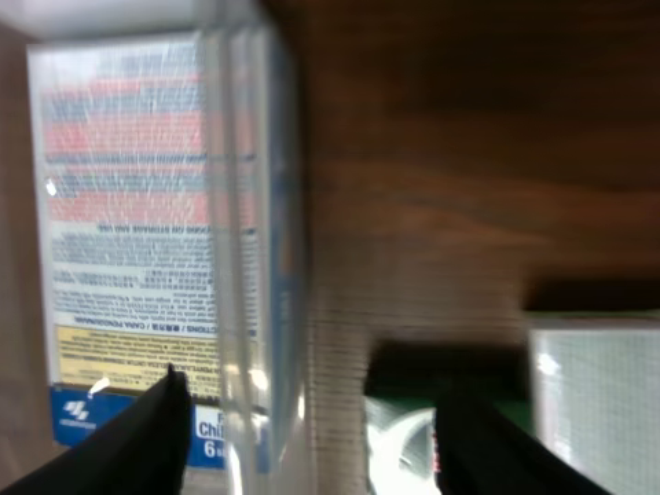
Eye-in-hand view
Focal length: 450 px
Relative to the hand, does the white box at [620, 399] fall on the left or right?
For the white box at [620, 399], it's right.
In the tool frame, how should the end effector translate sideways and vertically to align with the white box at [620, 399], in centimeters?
Go 10.4cm right and 3.8cm down.
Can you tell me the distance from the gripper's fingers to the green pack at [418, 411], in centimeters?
8.7cm in a straight line.
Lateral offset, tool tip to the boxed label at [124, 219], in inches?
Roughly 3.0in left for the boxed label at [124, 219].
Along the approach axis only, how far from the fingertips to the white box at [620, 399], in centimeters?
Close to 4.3cm.
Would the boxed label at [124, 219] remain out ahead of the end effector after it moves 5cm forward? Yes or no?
yes
